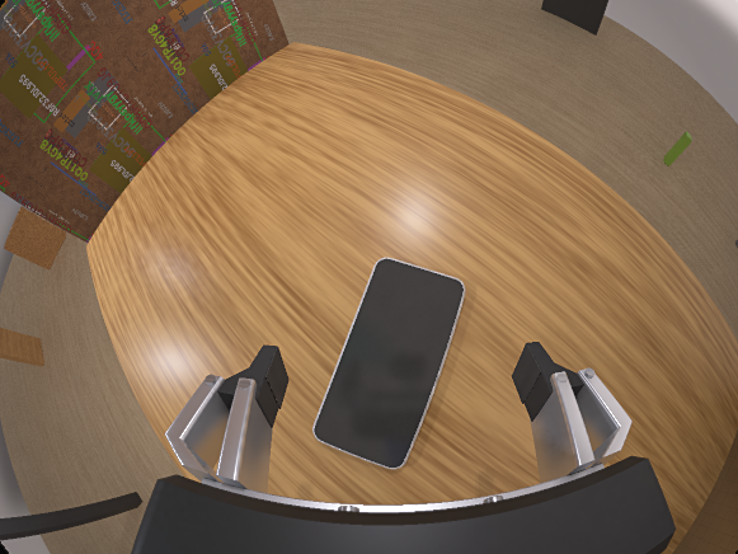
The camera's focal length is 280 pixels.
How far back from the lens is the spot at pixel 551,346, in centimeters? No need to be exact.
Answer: 19 centimeters
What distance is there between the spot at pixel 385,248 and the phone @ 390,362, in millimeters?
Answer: 93 millimeters
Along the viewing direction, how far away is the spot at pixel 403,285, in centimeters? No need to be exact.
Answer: 21 centimeters
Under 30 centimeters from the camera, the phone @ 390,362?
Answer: Yes
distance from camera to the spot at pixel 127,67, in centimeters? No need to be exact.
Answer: 23 centimeters
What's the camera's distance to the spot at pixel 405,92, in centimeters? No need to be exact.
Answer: 29 centimeters
